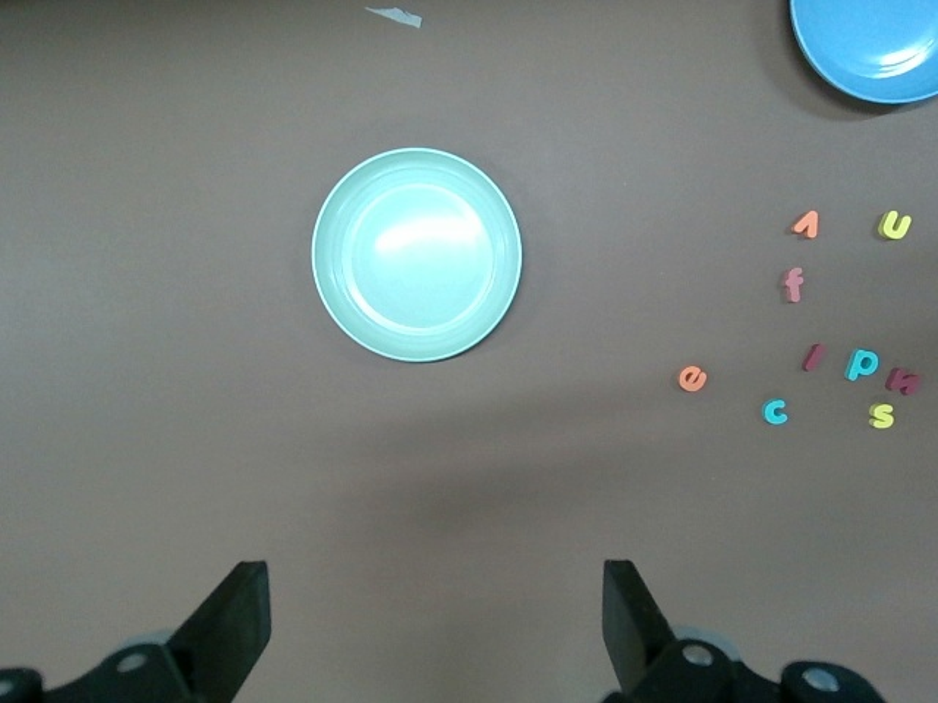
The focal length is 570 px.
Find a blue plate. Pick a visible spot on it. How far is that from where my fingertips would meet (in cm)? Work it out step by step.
Where the fingertips would meet: pixel (437, 572), depth: about 16.4 cm
Blue plate: pixel (415, 235), depth: about 54.3 cm
Forward = object depth - fingertip depth = 54.3 - 16.4 = 37.9 cm
Right of the fingertips: about -4.5 cm
Down from the fingertips: about -18.0 cm
Total distance = sqrt(forward^2 + right^2 + down^2) = sqrt(37.9^2 + (-4.5)^2 + (-18.0)^2) = 42.2 cm
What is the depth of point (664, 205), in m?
0.544
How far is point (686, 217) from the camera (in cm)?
54.5
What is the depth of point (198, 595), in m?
0.600
